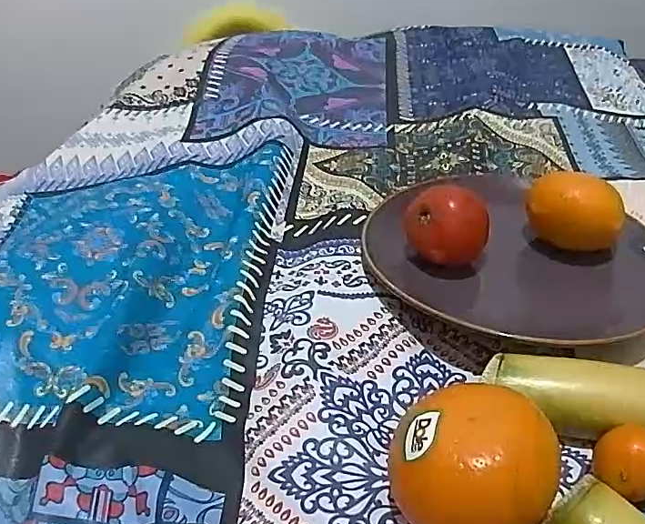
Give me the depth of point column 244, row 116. ~490 mm
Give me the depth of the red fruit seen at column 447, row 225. ~304 mm
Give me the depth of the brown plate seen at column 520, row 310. ~287 mm
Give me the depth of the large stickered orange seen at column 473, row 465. ~174 mm
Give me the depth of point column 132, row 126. ~514 mm
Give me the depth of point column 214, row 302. ~307 mm
